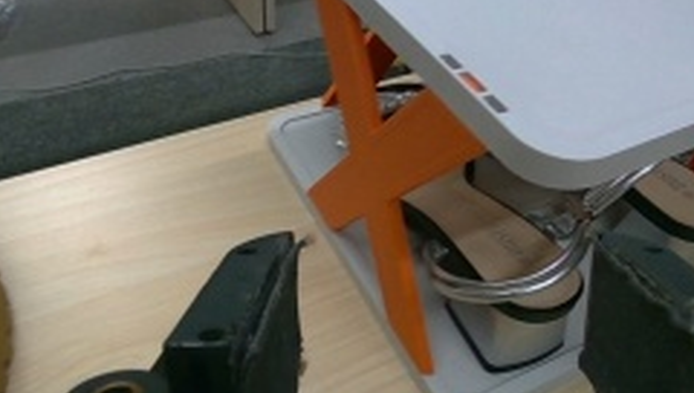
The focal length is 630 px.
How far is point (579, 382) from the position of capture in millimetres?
322

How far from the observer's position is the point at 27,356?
32.4cm

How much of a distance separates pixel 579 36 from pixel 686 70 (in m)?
0.042

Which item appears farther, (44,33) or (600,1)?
(44,33)

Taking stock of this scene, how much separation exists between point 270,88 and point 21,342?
4.329 ft

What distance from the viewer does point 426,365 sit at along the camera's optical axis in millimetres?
308

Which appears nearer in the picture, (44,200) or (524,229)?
(524,229)

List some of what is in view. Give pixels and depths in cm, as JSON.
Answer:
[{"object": "sandal", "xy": [507, 247], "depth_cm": 31.1}, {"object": "rack", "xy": [591, 18], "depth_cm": 25.3}]

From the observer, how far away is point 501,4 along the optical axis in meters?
0.258

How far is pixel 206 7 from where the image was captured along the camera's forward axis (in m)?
1.871

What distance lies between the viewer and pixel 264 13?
1.751 meters

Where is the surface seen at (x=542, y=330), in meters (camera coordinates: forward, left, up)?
(0.297, -0.096, -0.066)

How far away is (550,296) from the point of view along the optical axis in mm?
285

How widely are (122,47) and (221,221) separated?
4.757 feet

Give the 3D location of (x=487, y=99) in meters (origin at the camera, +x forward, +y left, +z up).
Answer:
(0.204, -0.046, 0.031)

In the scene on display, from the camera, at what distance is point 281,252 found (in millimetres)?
96

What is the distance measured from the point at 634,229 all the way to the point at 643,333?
29.6 centimetres

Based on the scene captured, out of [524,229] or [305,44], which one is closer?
[524,229]
